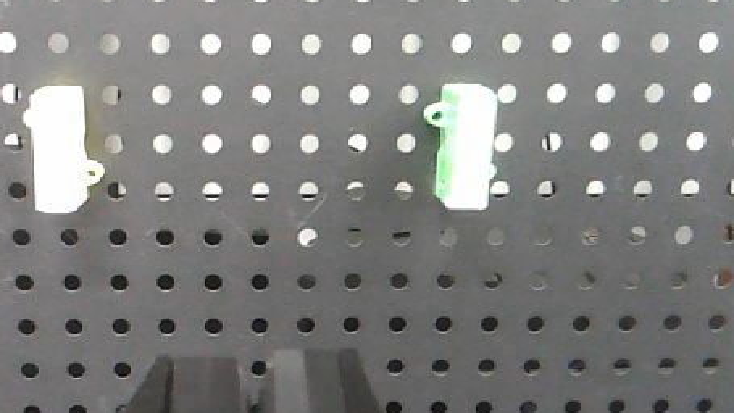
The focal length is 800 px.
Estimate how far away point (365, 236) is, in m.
0.268
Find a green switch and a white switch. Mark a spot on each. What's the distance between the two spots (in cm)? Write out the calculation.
Green switch: pixel (462, 146), depth ≈ 24.5 cm
White switch: pixel (57, 146), depth ≈ 24.1 cm
Gap in the image plane ≈ 12.3 cm
Depth gap = 24.5 - 24.1 = 0.4 cm
Total distance = sqrt(gap in the image plane^2 + depth gap^2) = sqrt(12.3^2 + 0.4^2) = 12.3 cm
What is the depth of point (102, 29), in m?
0.248
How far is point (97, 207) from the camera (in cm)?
26.1
